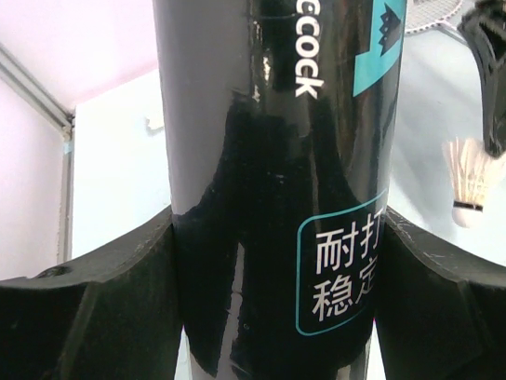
Prompt: Give the horizontal offset in the image from the fingertips to the shuttlecock at (476, 170). [millimetres]
Response: 181 millimeters right.

Prompt: In the direction the gripper is pointing, how far off is the shuttlecock at (476, 170)? [millimetres]
Response: 126 millimeters.

Prompt: fingertips—the tube at (280, 26) distance? [millimetres]
Response: 89 millimeters.

